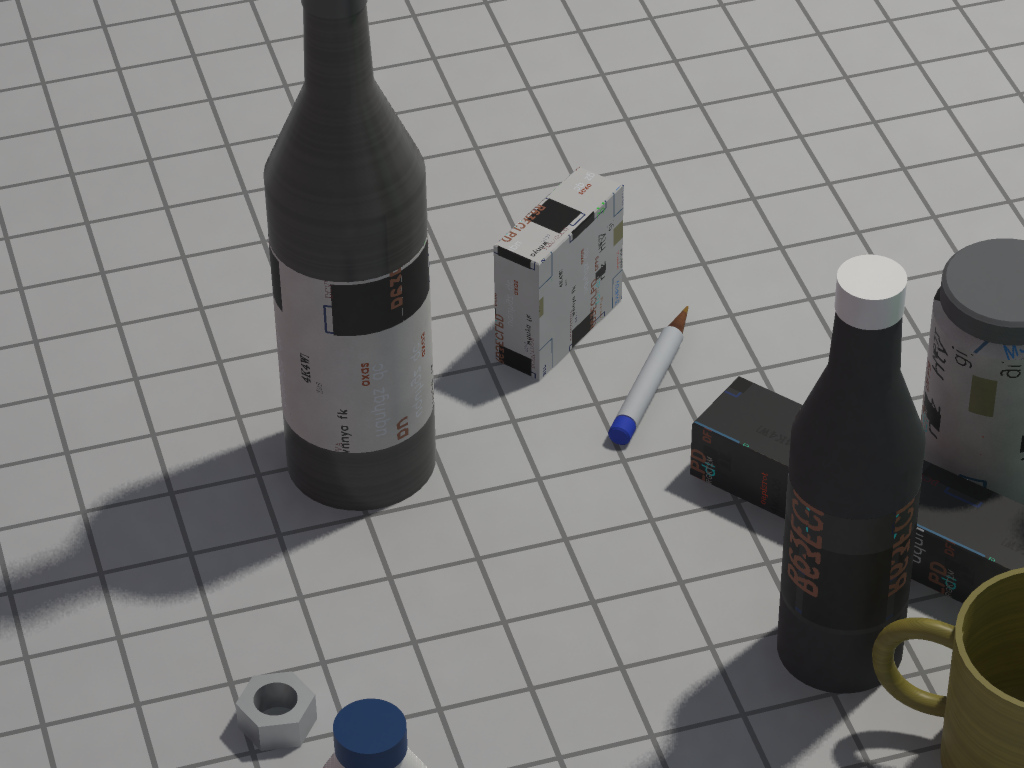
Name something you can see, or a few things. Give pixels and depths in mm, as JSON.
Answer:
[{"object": "bottle", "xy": [852, 490], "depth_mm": 1387}, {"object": "marker", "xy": [648, 381], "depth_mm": 1621}]

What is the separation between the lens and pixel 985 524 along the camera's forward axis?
4.943 ft

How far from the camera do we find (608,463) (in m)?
1.59

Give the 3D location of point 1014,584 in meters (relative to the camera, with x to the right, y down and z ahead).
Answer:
(0.228, 0.091, 1.423)

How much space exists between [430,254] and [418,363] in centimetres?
20.0

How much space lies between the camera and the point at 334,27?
55.10 inches

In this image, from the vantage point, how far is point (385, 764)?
1.27 meters

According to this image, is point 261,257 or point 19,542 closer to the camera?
point 19,542

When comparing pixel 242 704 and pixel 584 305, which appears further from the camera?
pixel 584 305

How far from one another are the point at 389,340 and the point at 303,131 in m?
0.12

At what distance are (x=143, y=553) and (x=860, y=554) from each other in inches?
14.36

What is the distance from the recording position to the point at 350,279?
1.47 metres

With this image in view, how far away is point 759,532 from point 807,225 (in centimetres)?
24.2

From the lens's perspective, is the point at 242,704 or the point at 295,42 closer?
the point at 242,704

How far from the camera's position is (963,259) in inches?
59.38

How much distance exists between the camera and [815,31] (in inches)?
73.45

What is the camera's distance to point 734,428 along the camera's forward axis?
1558mm

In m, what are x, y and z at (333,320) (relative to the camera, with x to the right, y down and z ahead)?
(-0.084, -0.030, 1.485)
